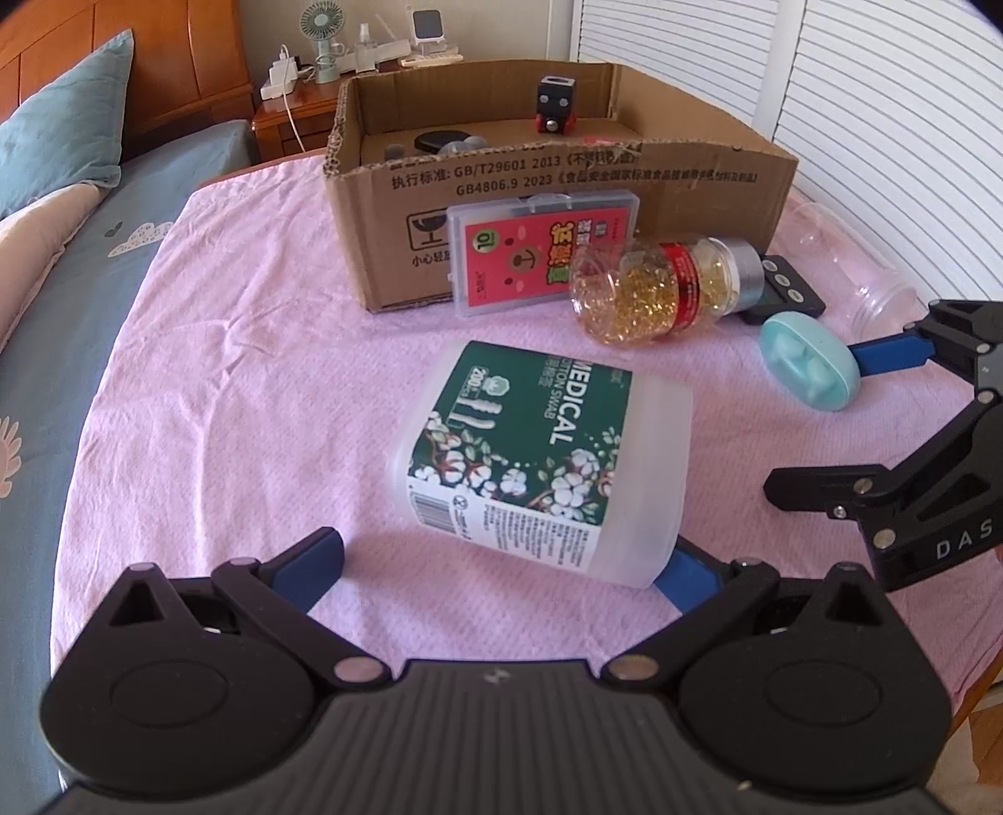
Work out whether the bench at column 251, row 352 or the cotton swab tub at column 552, row 458 is the more distant one.
Answer:
the bench
Tell me how wide the cotton swab tub at column 552, row 458 is. Measure in cm.
Answer:
about 8 cm
Any idea how far the cotton swab tub at column 552, row 458 is from the bench at column 251, row 352? Measure in cm.
Answer:
about 16 cm
